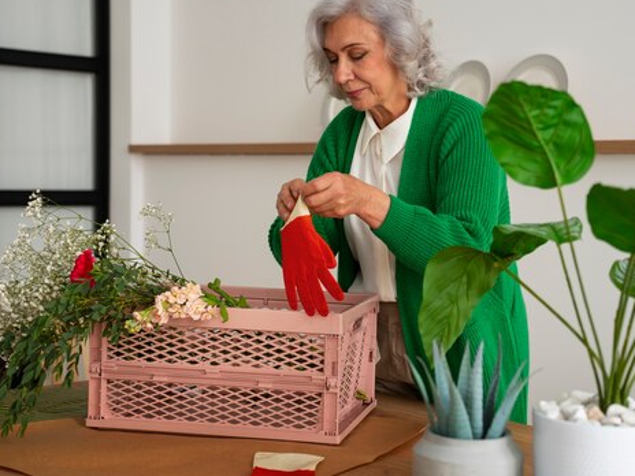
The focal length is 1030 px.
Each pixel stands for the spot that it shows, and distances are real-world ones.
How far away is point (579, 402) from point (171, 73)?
413cm

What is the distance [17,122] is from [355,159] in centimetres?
304

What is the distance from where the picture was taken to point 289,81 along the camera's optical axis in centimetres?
443

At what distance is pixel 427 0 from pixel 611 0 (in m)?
0.78

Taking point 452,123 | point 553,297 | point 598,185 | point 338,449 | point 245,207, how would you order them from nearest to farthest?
point 598,185, point 338,449, point 452,123, point 553,297, point 245,207

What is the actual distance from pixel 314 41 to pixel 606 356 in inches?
66.2

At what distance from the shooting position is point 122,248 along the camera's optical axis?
71.9 inches

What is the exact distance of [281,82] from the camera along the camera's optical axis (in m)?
4.47

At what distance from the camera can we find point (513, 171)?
112cm

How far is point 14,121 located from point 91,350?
3341mm

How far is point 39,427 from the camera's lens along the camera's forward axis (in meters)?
1.74

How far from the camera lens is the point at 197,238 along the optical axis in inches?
191

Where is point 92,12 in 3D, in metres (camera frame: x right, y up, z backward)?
(-1.09, 1.09, -5.05)

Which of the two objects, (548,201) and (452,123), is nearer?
(452,123)

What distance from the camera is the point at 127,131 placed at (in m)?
5.00

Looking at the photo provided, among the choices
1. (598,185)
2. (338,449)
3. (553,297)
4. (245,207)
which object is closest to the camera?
(598,185)

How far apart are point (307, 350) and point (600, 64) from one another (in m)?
2.07

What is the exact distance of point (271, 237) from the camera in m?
2.23

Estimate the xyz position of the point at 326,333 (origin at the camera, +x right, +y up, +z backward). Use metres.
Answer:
(0.01, -0.15, -1.60)

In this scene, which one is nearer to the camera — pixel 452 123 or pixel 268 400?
pixel 268 400

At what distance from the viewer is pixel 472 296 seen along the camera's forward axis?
1.23m

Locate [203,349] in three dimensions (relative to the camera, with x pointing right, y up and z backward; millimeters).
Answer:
(-184, -180, -1675)
